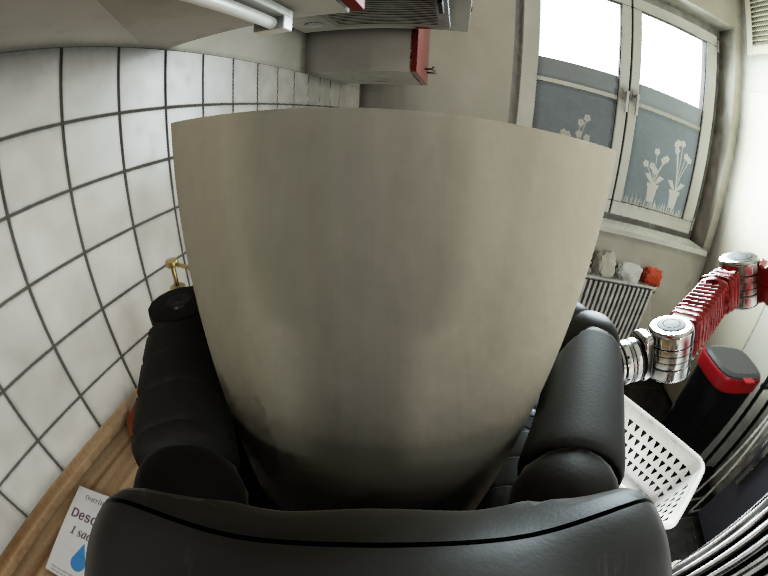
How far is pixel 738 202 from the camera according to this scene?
1115 millimetres

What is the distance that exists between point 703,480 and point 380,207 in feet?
7.302

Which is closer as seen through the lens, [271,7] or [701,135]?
[271,7]

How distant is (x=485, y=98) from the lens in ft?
4.586

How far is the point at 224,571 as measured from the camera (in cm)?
2.2

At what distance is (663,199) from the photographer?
1.489 meters

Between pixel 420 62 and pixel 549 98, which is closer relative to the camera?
pixel 420 62

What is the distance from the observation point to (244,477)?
73 millimetres

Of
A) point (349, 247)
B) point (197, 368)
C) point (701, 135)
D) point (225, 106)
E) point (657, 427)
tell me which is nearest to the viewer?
point (349, 247)

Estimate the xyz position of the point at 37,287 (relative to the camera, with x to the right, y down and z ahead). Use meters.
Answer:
(-0.441, -0.001, 0.272)

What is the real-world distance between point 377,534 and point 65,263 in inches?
20.57

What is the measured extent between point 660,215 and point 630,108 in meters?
0.653

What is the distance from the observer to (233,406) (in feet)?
0.171

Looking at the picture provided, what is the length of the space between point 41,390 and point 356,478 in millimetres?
522

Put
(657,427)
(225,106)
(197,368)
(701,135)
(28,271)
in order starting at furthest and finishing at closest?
(701,135), (657,427), (225,106), (28,271), (197,368)

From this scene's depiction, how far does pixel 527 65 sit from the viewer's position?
135.7 cm

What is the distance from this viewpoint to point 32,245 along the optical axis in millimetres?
258

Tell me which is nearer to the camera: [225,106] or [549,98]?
[225,106]

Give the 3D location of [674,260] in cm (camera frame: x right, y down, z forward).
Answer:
(172.7, -16.3, 150.3)

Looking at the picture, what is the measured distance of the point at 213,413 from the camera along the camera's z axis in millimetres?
50

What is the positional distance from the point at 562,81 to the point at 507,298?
1925mm

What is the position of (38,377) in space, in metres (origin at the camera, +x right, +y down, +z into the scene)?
(-0.457, 0.118, 0.272)

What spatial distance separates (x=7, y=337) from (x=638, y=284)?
224.0cm
